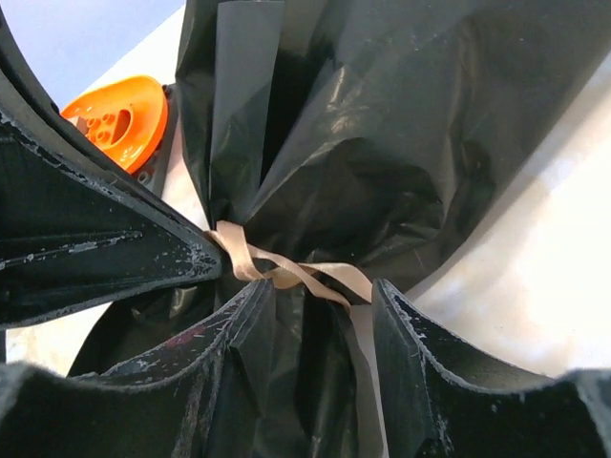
**relative to the camera, is the tan ribbon located at <290, 274> farther or closer than the orange toy plate located at <121, 110>?**
closer

**If the robot moves its gripper to the right, does the gripper move away from the orange toy plate located at <121, 110>?**
yep

**State whether the tan ribbon located at <290, 274> lies to the right or left of the orange toy plate located at <121, 110> as seen in the image.**
right

**To reach the tan ribbon located at <290, 274>, which vertical direction in the picture must the orange toy plate located at <121, 110> travel?**
down

